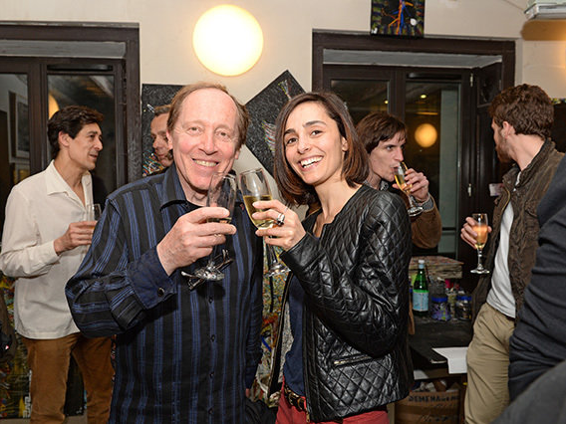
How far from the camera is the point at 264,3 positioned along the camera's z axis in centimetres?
299

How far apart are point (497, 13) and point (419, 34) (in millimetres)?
610

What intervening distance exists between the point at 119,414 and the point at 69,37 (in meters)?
2.48

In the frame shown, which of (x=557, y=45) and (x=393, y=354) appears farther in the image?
(x=557, y=45)

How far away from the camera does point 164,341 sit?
1313 mm

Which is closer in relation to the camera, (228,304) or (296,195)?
(228,304)

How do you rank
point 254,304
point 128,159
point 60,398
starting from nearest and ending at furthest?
point 254,304
point 60,398
point 128,159

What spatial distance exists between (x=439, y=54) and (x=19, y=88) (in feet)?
10.0

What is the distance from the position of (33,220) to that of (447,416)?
2.64m

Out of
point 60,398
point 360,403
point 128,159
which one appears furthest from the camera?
point 128,159

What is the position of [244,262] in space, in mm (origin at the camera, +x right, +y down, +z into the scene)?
(-124, 162, 1500)

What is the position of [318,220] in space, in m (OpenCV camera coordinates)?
(0.13, 0.03, 1.68)

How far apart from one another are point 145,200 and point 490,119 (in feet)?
10.0

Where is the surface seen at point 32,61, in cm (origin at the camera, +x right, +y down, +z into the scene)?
(-182, -109, 334)

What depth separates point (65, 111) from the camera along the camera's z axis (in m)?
2.80

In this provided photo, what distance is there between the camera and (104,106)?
3477 millimetres

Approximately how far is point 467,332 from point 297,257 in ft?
6.95

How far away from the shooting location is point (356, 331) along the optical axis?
127cm

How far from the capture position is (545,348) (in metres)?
0.82

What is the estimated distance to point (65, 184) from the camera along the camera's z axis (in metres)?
2.66

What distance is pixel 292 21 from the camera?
119 inches

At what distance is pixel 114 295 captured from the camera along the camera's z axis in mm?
1159
